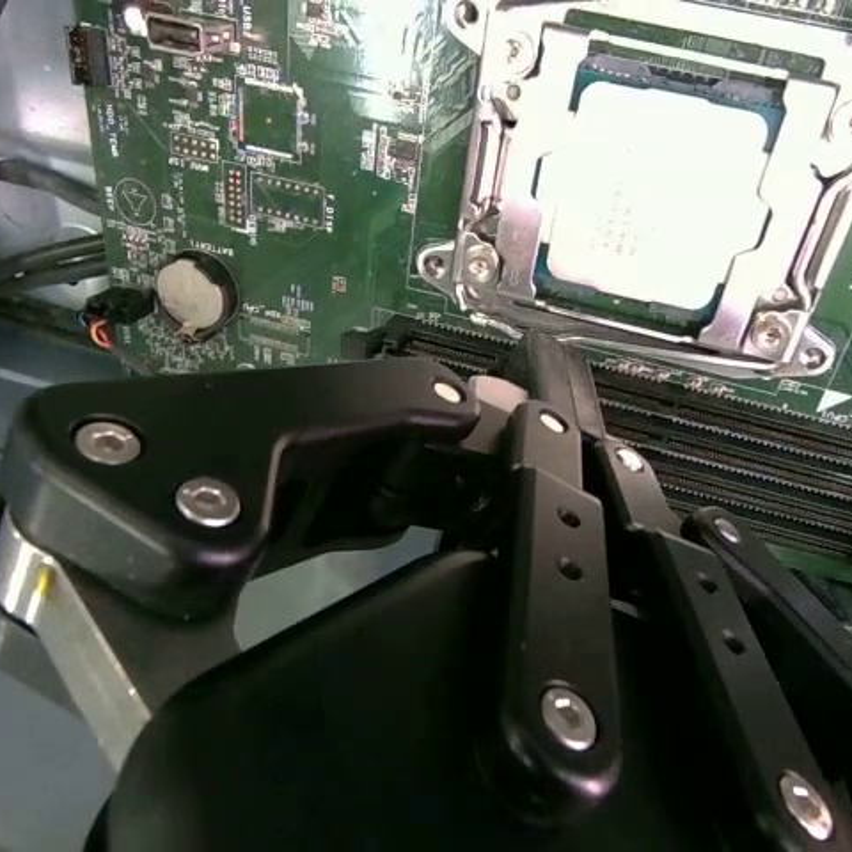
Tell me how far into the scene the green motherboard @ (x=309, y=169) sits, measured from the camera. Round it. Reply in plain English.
Estimated at 17 cm.
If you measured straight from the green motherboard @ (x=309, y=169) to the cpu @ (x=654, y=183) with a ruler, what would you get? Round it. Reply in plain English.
I get 8 cm.
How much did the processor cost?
The photo can't show its price.
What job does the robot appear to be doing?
It seems to be working on the inside of a computer, near the memory slots.
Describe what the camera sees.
A black robotic gripper with jointed fingers reaches over a green circuit board inside a metal case. The board has a processor held in a metal frame, a row of long black slots and a round coin battery. A few dark cables run along the left side.
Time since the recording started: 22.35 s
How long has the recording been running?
22.35 s
